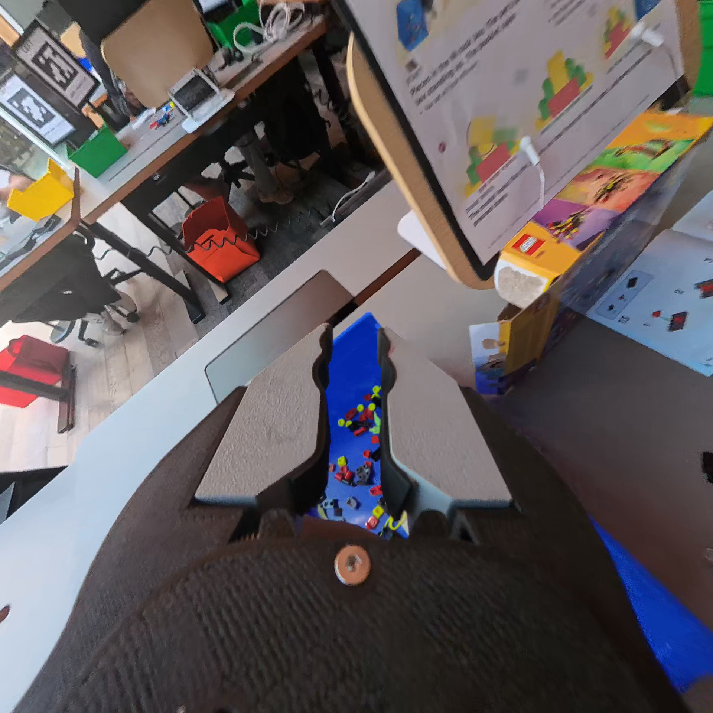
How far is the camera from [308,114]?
1734 millimetres

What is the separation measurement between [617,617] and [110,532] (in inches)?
3.53

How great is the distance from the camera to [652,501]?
0.228 metres

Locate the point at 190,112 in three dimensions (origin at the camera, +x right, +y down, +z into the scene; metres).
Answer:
(-0.663, -0.975, 1.196)

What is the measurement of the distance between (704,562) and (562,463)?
9.5 centimetres

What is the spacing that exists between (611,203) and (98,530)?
66.5 centimetres

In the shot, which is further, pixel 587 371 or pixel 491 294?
pixel 491 294

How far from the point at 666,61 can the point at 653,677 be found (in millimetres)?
475

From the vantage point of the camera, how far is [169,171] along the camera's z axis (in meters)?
1.254

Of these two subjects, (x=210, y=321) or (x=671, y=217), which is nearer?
(x=671, y=217)

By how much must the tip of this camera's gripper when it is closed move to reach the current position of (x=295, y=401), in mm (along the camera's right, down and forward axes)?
(-18, 28, -63)

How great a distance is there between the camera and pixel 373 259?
1.492 ft

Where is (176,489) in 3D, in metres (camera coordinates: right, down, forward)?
(-0.039, 0.029, 0.065)

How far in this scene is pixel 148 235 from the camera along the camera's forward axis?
2602mm

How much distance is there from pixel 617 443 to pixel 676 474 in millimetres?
38

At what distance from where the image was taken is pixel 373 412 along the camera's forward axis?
34.0 cm

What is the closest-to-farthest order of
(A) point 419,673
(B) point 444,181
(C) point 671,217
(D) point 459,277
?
(A) point 419,673 → (B) point 444,181 → (D) point 459,277 → (C) point 671,217

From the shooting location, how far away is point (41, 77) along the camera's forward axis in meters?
1.617

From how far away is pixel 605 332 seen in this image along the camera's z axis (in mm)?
294

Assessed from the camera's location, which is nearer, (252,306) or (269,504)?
(269,504)

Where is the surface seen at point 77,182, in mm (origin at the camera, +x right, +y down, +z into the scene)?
(-1285, -803, 1377)

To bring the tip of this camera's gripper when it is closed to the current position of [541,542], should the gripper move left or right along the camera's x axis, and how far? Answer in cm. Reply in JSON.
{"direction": "right", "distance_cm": 3.5}

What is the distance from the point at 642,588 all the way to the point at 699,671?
5.3 cm

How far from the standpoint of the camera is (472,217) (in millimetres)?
262

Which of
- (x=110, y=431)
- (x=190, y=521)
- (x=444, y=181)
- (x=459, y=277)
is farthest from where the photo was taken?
(x=110, y=431)

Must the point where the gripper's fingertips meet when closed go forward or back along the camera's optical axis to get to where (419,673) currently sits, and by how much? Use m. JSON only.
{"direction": "back", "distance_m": 0.113}

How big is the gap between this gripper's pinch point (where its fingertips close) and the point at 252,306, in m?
0.405
